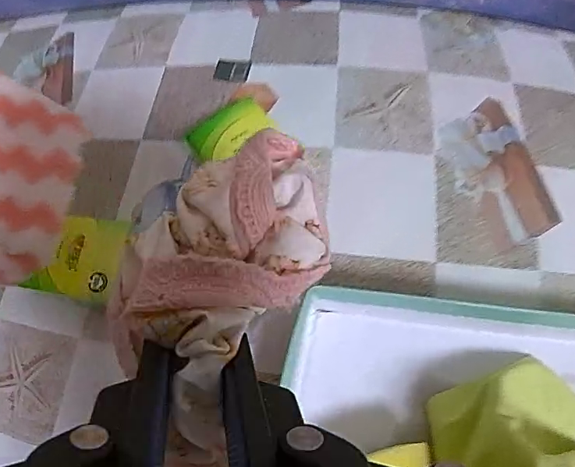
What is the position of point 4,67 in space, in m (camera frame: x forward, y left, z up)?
(0.350, 0.244, 0.149)

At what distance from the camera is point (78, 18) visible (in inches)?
14.49

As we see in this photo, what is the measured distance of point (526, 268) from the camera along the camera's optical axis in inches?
9.45

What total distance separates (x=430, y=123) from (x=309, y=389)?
17.3 centimetres

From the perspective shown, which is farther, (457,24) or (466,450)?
(457,24)

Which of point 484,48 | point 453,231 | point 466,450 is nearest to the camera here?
point 466,450

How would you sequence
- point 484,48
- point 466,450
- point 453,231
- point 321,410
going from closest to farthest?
point 466,450 < point 321,410 < point 453,231 < point 484,48

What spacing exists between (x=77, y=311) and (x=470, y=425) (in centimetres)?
21.1

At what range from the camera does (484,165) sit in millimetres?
268

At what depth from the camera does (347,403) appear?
21.6cm

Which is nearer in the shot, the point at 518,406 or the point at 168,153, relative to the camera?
the point at 518,406

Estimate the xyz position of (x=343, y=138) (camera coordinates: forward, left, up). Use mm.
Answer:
(284, -35, 56)

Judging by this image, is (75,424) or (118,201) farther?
(118,201)

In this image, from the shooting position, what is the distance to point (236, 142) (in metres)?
0.260

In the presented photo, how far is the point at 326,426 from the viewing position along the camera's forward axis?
21.2 cm

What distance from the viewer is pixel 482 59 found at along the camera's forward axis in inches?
12.11

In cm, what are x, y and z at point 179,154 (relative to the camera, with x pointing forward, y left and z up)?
(28.9, 6.6, 4.9)

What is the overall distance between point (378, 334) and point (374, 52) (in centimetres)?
19.3

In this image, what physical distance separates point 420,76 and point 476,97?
0.041 m

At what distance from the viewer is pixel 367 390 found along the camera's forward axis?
8.58 inches

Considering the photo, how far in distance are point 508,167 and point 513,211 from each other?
2.9cm

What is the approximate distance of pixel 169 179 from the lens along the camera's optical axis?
0.282 metres

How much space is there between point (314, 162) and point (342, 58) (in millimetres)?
89
